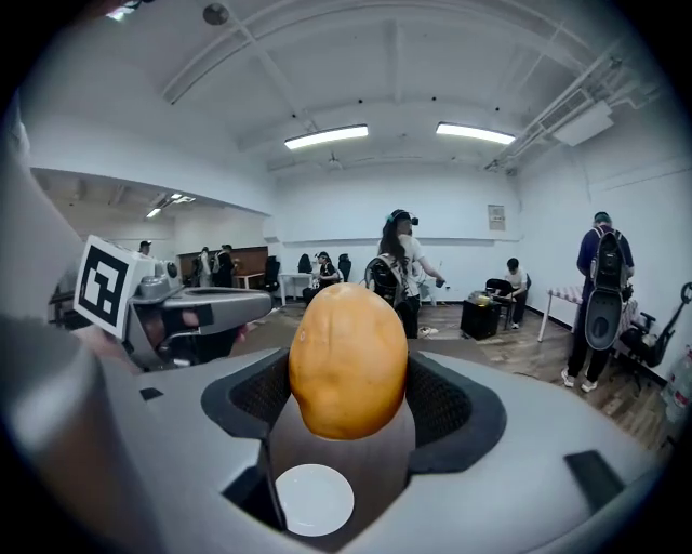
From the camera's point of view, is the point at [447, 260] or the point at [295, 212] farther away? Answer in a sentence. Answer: Between the point at [447, 260] and the point at [295, 212], the one that lies farther from the camera is the point at [295, 212].
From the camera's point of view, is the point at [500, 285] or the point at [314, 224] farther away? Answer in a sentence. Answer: Between the point at [500, 285] and the point at [314, 224], the one that lies farther from the camera is the point at [314, 224].
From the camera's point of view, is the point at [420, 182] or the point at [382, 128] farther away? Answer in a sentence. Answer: Between the point at [420, 182] and the point at [382, 128], the one that lies farther from the camera is the point at [420, 182].
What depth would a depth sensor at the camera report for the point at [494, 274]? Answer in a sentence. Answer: In this image, the depth of the point at [494, 274] is roughly 315 cm.
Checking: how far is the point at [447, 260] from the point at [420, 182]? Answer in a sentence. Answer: The Euclidean distance from the point at [447, 260] to the point at [420, 182] measures 188 cm.
